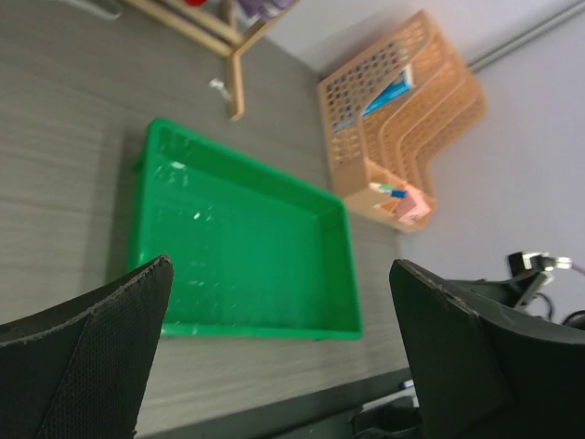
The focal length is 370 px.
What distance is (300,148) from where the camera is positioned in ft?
2.402

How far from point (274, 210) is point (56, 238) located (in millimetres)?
325

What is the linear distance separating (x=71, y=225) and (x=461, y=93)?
831mm

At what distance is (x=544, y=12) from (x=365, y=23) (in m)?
0.415

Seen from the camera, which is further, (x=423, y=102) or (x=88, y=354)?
(x=423, y=102)

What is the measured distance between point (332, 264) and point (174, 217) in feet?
0.959

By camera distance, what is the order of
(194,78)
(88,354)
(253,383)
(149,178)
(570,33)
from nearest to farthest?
(88,354) < (149,178) < (253,383) < (194,78) < (570,33)

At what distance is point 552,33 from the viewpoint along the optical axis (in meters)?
0.834

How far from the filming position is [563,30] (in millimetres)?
821

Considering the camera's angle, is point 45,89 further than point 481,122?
No

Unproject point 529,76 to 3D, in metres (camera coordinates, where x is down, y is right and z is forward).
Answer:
(-0.337, 0.559, 0.850)

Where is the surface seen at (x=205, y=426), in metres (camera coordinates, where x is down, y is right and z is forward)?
(0.236, -0.099, 0.411)

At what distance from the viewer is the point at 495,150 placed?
0.874 m

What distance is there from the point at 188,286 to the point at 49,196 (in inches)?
6.98

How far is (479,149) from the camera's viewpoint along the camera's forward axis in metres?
0.901

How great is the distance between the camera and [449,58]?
0.796 metres

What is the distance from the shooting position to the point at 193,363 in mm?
420

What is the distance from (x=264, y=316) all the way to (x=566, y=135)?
0.755 meters

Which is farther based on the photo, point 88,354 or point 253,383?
point 253,383

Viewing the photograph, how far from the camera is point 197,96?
1.871ft

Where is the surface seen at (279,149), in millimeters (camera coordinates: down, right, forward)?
(-130, -23, 682)

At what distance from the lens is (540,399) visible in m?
0.065

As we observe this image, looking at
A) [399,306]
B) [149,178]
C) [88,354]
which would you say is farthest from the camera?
[149,178]
